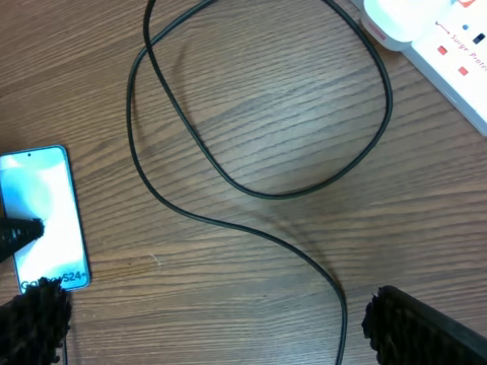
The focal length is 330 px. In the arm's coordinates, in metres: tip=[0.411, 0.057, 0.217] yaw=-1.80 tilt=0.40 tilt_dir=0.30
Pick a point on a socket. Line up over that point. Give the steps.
Socket: pixel (486, 61)
Spot straight below the gripper: (275, 198)
Error right in the picture ~ 0.157 m
Error up in the picture ~ 0.113 m
Picture right, in the arm's axes = (cos(yaw), sin(yaw)) = (cos(-1.80), sin(-1.80)) = (-0.227, -0.974)
Picture up, in the arm's axes = (-sin(yaw), cos(yaw)) = (0.974, -0.227)
Move = error right * picture right + error up * picture up = 0.157 * (-0.227, -0.974) + 0.113 * (0.974, -0.227) = (0.074, -0.179) m
New position = tip + move = (0.411, 0.057) + (0.074, -0.179) = (0.485, -0.122) m
Distance to move = sqrt(0.074**2 + (-0.179)**2) = 0.194 m
Already lined up (within 0.02 m)? 0.194 >= 0.02, so no
